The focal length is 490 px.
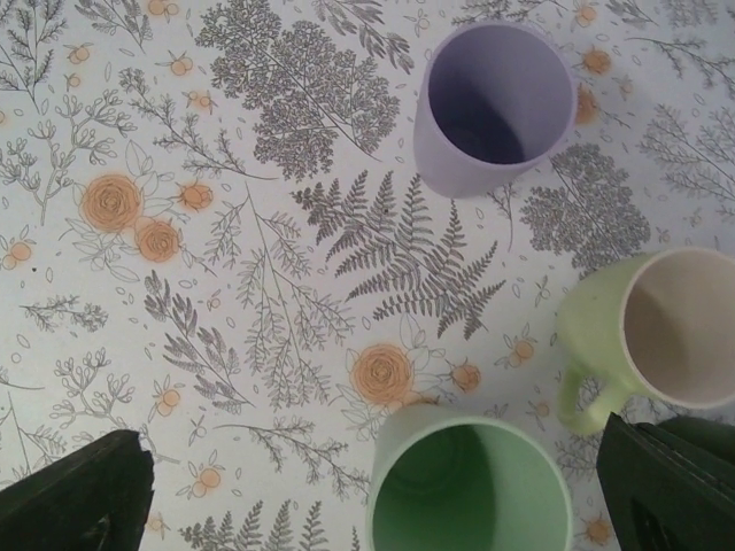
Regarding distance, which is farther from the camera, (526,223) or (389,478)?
(526,223)

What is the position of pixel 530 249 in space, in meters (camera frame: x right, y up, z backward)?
(0.114, 0.018, -0.344)

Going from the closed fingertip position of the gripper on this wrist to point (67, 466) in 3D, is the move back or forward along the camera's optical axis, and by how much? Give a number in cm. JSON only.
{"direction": "back", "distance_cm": 1.9}

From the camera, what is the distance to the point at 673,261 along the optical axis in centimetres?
26.1

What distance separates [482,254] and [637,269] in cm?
11.3

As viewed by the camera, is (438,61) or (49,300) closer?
(438,61)

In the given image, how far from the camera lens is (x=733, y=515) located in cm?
6.4

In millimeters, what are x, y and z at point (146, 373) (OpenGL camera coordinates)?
(-144, -64, -321)

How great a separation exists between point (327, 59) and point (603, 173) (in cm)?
21.4

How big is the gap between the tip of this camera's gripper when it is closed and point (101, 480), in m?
0.049

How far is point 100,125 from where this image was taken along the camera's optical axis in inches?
13.23

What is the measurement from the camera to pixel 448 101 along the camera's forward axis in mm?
308

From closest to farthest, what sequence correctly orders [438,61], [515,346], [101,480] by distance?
1. [101,480]
2. [438,61]
3. [515,346]

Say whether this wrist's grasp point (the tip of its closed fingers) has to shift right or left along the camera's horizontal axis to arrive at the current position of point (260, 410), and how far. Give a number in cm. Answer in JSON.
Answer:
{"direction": "left", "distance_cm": 7.4}

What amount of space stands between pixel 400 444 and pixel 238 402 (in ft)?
0.503

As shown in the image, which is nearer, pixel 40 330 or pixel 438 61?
pixel 438 61

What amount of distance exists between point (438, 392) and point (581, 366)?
0.093 m

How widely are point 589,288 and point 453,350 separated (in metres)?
0.097

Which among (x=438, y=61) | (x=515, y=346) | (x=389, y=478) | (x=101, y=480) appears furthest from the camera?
(x=515, y=346)

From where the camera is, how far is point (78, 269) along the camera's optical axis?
326 millimetres

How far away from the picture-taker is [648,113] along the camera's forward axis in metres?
0.360

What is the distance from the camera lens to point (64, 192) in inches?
13.01

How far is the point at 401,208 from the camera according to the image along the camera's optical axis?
1.122ft

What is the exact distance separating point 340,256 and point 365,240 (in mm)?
21

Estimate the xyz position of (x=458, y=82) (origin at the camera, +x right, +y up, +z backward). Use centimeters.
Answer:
(5.4, 11.4, -28.9)

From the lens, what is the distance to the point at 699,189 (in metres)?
0.356

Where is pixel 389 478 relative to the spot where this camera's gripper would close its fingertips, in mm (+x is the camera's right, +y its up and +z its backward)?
(11, -96, -222)
